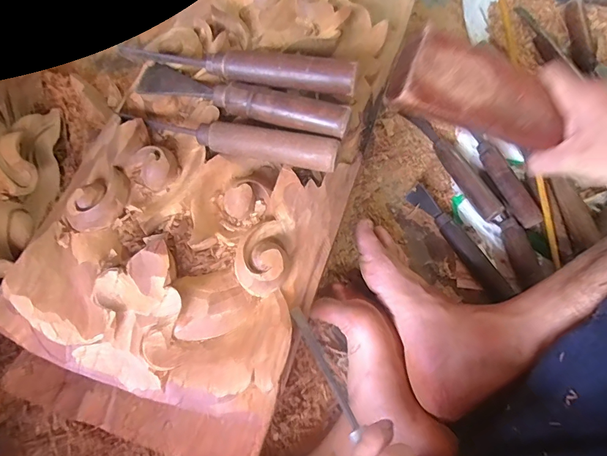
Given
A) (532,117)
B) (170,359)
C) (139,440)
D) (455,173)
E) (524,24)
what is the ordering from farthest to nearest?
(524,24)
(455,173)
(139,440)
(532,117)
(170,359)

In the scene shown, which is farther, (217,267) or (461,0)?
(461,0)

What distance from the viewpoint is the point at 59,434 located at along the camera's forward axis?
41.1 cm

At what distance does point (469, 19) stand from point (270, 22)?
1.305 ft

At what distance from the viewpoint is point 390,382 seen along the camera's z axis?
1.351 feet

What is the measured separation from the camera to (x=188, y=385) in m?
0.311

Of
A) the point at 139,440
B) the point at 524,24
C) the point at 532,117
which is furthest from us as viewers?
the point at 524,24

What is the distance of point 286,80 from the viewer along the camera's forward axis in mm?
358

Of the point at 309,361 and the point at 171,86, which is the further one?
the point at 309,361

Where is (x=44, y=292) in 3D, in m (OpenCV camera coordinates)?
(-0.207, 0.052, 0.328)

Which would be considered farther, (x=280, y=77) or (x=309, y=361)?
(x=309, y=361)

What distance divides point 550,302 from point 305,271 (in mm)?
233

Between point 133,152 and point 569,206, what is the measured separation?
507 mm

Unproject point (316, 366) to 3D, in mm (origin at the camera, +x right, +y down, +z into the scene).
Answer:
(15, 159, 473)

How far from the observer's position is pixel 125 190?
0.351m

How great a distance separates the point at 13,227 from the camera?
42.3 centimetres

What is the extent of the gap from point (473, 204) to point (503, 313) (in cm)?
18.1

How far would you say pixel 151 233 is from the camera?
34.4 cm

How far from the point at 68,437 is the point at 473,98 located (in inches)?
19.71

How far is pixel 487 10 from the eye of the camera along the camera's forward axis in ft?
2.154

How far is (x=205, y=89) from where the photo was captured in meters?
0.369

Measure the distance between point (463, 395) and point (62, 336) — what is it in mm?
359

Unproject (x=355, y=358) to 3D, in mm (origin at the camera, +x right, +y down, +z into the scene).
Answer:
(55, 136, 430)
